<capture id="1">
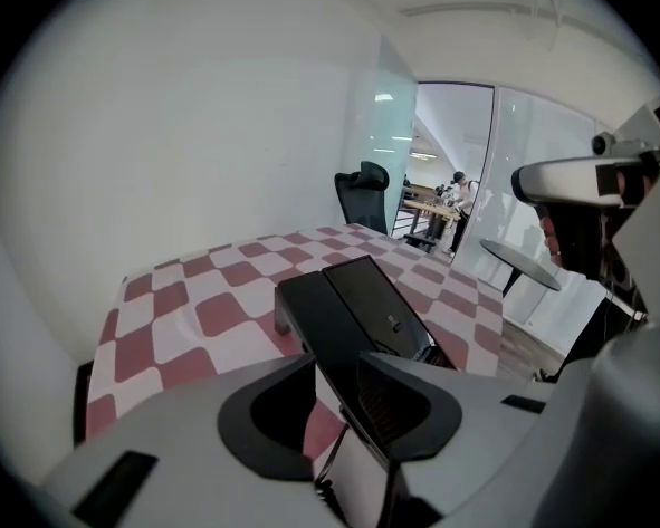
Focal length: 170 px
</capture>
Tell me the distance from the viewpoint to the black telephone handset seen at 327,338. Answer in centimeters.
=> Estimated at 12.2 centimeters.
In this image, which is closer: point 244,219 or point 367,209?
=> The closer one is point 244,219.
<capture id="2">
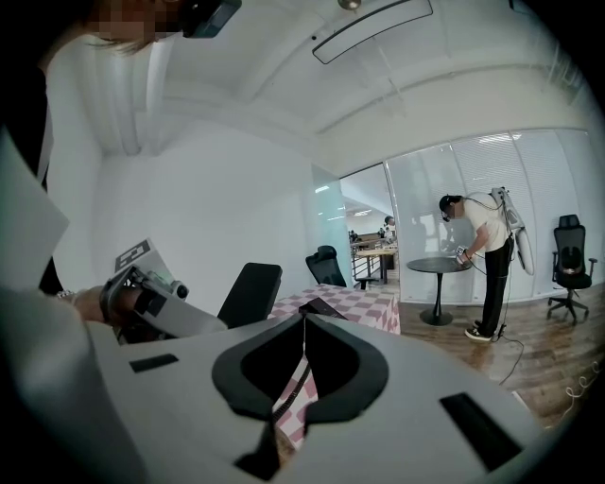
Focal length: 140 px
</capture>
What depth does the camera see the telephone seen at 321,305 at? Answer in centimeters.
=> Looks like 56.3 centimeters.
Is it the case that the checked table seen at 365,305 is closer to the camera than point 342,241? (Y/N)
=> Y
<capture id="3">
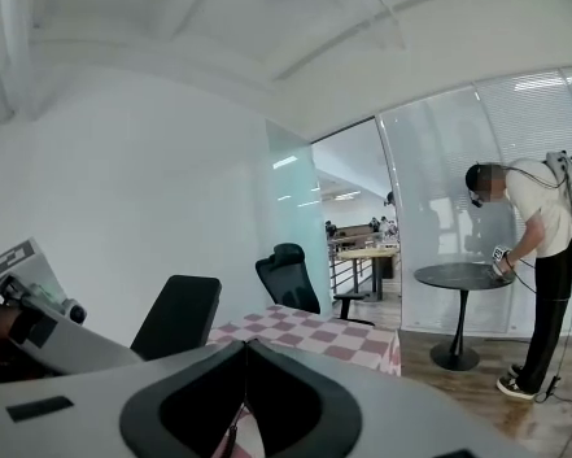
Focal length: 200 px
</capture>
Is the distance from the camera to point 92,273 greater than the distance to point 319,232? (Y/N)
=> N
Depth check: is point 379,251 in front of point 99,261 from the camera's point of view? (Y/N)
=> N
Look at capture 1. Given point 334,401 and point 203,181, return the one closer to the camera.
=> Pretty sure it's point 334,401.
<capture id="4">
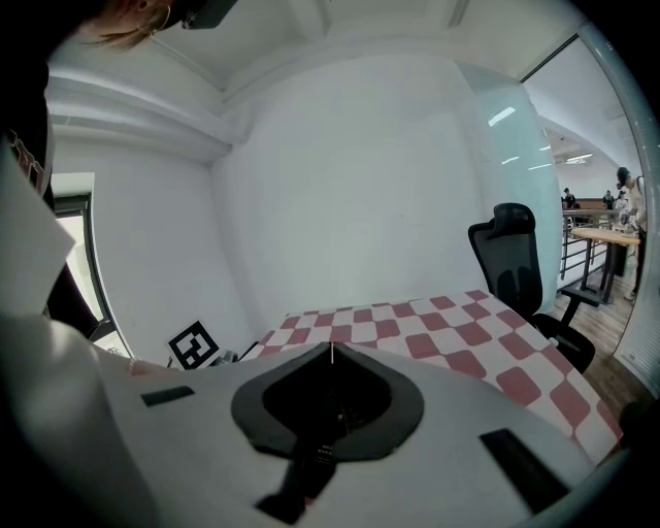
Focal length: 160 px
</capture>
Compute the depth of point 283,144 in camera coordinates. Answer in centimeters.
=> Looks like 86.8 centimeters.
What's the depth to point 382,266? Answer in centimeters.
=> The depth is 100.5 centimeters.
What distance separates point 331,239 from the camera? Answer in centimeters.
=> Close to 101.6 centimeters.
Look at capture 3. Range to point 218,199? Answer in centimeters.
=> Depth: 127.5 centimeters.
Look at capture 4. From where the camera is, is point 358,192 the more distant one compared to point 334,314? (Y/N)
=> Y
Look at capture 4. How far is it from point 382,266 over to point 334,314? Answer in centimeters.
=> approx 58.5 centimeters
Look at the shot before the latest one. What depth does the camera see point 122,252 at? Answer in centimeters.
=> It's roughly 78.1 centimeters from the lens.
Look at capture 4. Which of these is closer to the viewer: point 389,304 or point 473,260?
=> The closer one is point 389,304.
